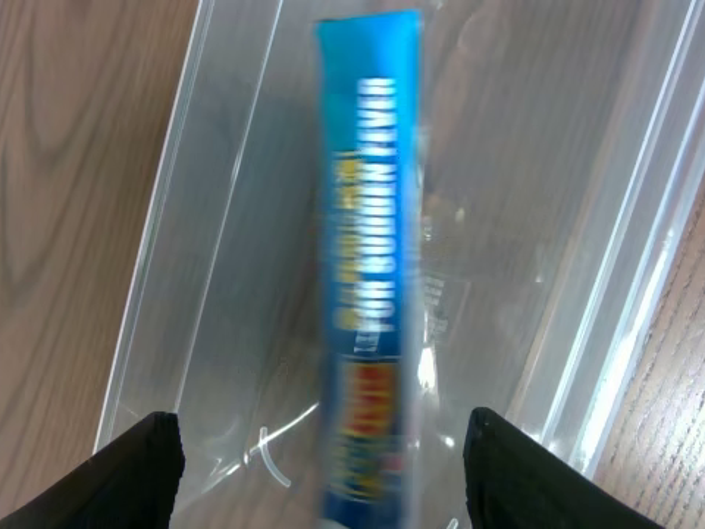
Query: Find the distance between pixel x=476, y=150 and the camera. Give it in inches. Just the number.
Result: 8.4
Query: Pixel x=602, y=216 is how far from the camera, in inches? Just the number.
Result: 7.8
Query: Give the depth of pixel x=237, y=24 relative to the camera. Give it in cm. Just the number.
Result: 25.2
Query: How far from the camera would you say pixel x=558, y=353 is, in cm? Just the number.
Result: 20.1
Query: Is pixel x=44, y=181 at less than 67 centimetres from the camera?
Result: Yes.
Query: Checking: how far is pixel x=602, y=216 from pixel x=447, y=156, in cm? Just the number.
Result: 6.7
